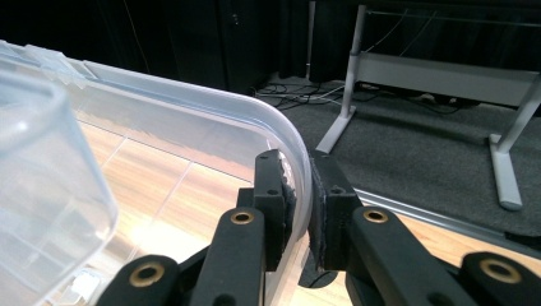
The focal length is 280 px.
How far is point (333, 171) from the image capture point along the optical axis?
9.1 centimetres

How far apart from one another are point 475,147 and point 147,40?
1.694m

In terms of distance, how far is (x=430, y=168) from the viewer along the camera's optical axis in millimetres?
1288

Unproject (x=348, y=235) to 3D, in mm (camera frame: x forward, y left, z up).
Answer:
(76, -22, -22)

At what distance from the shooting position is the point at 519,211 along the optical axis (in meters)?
1.089

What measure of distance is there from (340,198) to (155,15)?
1.456 metres

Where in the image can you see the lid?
(192, 120)

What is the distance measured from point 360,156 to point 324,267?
53.42 inches

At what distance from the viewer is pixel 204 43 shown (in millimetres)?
1343

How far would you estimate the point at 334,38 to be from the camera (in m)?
1.759

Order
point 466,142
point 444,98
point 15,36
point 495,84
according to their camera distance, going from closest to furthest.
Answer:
point 15,36 → point 495,84 → point 466,142 → point 444,98

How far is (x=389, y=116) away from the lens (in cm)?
163.3

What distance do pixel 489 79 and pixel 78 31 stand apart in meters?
1.818

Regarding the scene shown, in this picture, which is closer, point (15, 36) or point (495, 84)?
point (15, 36)

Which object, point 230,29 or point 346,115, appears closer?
point 230,29

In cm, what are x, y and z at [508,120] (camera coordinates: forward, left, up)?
(155.5, -134.8, 18.5)

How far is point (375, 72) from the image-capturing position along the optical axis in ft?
4.744

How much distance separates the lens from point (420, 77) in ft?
4.499
